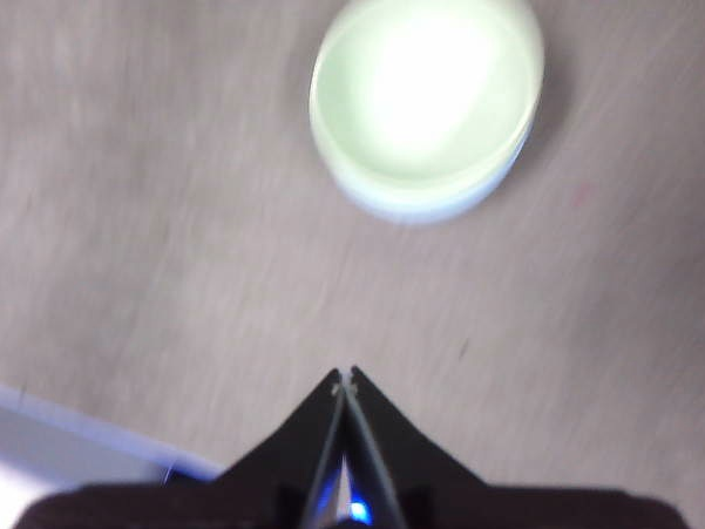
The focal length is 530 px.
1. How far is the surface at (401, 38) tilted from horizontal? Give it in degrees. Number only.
82
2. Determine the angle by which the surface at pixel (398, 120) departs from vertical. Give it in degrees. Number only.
78
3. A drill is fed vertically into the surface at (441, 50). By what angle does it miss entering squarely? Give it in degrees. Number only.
74
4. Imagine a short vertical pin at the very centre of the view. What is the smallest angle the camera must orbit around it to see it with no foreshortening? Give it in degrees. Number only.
73
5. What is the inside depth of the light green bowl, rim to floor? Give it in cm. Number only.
7.9
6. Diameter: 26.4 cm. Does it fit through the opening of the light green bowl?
No
